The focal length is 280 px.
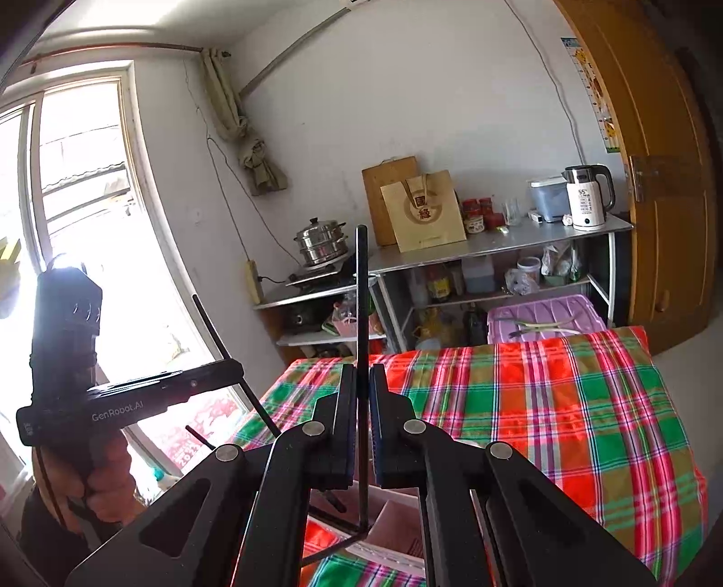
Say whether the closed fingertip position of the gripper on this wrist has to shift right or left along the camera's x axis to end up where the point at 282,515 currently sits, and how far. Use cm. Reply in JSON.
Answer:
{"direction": "left", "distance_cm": 1.7}

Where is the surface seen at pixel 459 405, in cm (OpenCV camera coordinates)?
(15.3, 15.6, 38.5)

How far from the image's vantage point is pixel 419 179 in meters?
1.073

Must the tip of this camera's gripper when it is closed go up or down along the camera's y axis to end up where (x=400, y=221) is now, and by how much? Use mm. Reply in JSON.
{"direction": "up", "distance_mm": 397}

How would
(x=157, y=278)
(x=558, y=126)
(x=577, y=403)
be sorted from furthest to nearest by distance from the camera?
(x=157, y=278), (x=558, y=126), (x=577, y=403)

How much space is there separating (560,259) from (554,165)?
0.485 metres

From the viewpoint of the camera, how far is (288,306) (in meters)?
1.569

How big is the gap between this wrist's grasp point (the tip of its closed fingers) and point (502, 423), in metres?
0.304

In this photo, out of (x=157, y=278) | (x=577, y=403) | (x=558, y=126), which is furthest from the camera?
(x=157, y=278)

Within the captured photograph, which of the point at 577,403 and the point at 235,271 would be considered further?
the point at 235,271

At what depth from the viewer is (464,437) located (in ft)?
1.077

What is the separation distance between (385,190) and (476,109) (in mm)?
668

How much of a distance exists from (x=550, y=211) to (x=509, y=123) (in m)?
0.496

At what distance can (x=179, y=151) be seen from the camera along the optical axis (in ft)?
3.453

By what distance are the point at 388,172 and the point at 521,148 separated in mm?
713

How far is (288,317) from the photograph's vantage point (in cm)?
158.5

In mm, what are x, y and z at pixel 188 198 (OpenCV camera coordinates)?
(-859, -525, 1131)

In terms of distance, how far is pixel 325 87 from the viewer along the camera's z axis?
122.9 centimetres

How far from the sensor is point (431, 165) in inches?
49.85

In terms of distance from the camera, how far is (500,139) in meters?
1.067

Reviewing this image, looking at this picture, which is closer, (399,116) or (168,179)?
(168,179)

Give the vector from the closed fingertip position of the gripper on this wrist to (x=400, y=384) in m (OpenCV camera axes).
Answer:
(0.071, 0.110, 0.351)

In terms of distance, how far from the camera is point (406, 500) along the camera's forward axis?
17.9 cm

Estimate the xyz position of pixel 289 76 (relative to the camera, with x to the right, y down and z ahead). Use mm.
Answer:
(-428, -1384, 1233)

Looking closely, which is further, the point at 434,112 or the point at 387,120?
the point at 387,120

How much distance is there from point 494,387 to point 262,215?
62.03 inches

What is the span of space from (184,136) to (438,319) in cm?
173.5
